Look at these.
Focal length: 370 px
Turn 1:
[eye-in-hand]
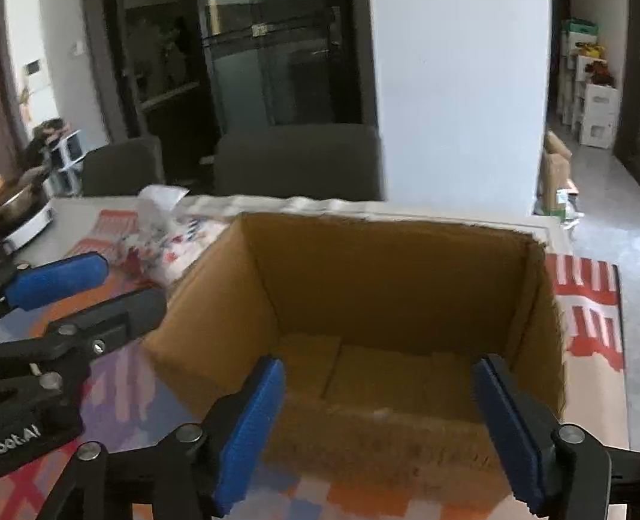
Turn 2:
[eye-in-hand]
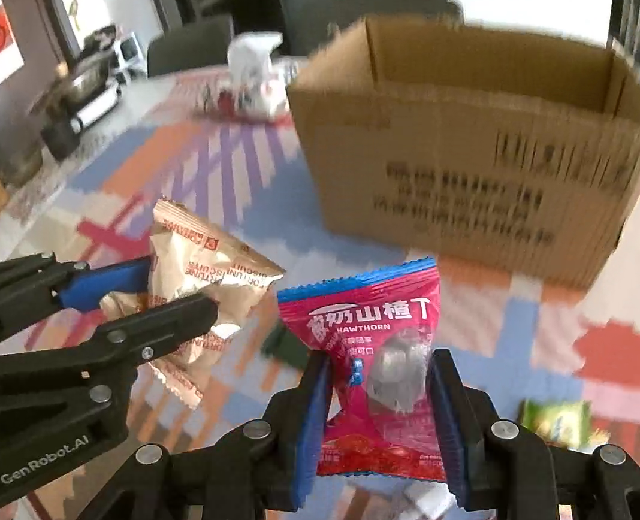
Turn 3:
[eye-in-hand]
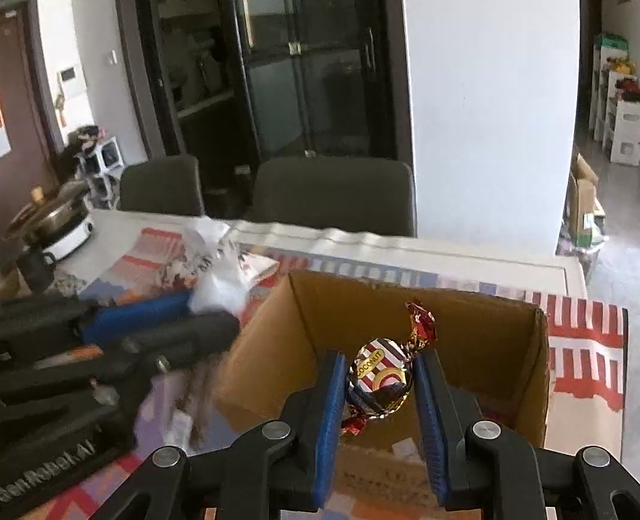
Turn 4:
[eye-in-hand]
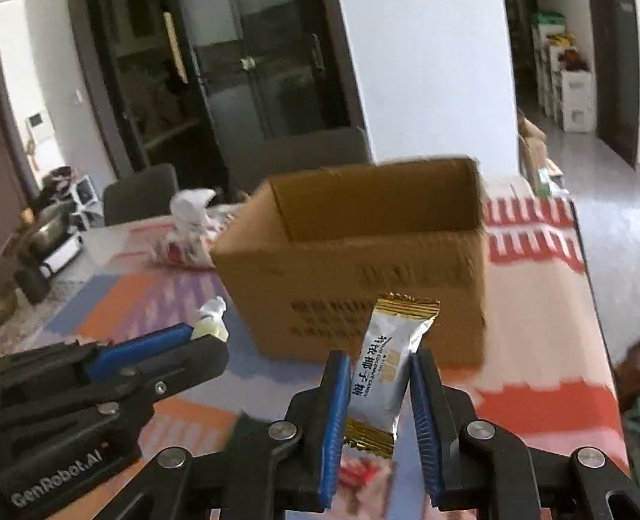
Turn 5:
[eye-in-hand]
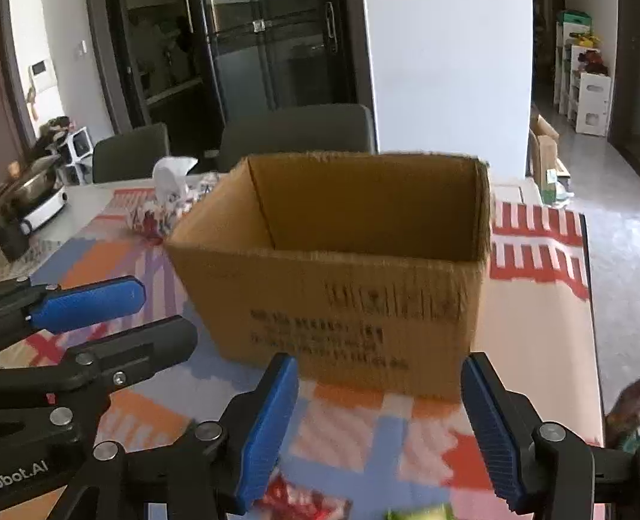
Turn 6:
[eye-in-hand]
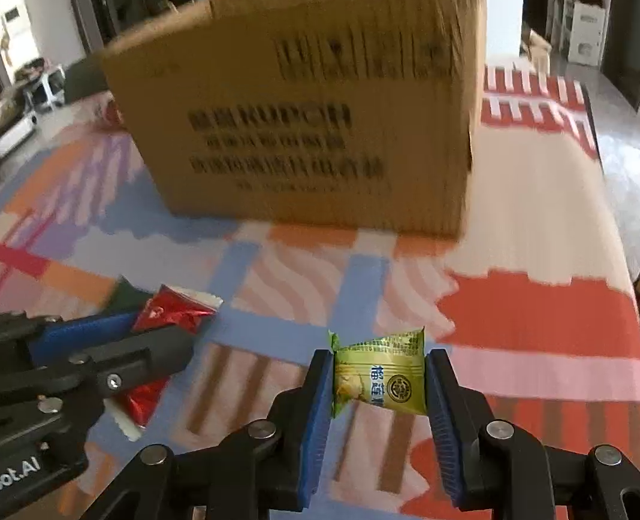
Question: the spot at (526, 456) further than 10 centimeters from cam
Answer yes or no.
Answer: no

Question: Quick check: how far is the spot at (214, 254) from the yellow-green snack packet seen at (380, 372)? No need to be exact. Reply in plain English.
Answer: I get 17 centimeters.

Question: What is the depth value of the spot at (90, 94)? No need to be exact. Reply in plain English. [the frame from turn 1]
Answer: Somewhere near 165 centimeters.

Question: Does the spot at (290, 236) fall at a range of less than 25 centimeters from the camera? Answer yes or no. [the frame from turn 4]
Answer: no

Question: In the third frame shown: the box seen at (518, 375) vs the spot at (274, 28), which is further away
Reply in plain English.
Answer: Looks like the spot at (274, 28).

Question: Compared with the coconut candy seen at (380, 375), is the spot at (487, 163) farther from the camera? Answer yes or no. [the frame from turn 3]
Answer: yes

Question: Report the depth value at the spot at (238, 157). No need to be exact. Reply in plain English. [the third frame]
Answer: It's about 267 centimeters away.

